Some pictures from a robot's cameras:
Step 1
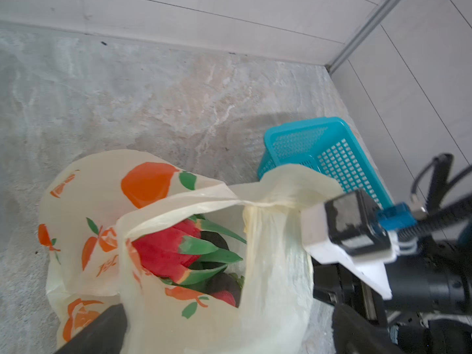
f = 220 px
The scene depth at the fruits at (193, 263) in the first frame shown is 25.5 cm.
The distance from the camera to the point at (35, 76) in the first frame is 36.8 cm.
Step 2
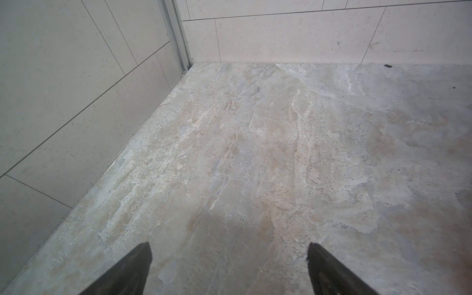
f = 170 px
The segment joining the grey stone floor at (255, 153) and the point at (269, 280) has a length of 11.9 cm.
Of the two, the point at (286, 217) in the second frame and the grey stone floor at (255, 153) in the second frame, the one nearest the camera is the point at (286, 217) in the second frame.
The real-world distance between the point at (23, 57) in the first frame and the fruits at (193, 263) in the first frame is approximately 43.7 cm.
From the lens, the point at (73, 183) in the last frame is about 22.1 cm away.
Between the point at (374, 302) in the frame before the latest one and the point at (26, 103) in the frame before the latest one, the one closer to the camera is the point at (374, 302) in the frame before the latest one.
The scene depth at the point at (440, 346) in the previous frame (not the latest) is 39.8 cm.
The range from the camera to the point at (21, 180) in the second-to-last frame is 30.6 cm.
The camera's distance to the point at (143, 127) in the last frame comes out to 27.6 cm.
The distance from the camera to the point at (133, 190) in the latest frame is 19.7 cm.
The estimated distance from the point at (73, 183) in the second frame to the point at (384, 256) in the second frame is 34.7 cm.
